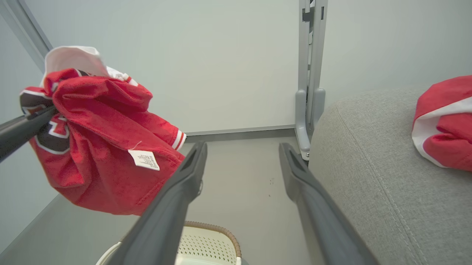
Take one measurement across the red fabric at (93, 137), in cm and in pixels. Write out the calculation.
Real size: about 12.9 cm
Opposite edges: (54, 188), (134, 85)
Size in the image = sqrt((134 - 54)^2 + (188 - 85)^2) = 130 px
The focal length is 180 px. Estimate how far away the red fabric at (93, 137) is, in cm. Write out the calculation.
Depth = focal length * real size / size in the image = 180 * 12.9 / 130 = 17.9 cm
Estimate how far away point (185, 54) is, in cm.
66.8
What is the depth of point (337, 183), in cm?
30.8
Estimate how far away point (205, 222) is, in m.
0.584
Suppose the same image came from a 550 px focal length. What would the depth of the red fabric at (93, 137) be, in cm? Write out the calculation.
Depth = focal length * real size / size in the image = 550 * 12.9 / 130 = 54.6 cm
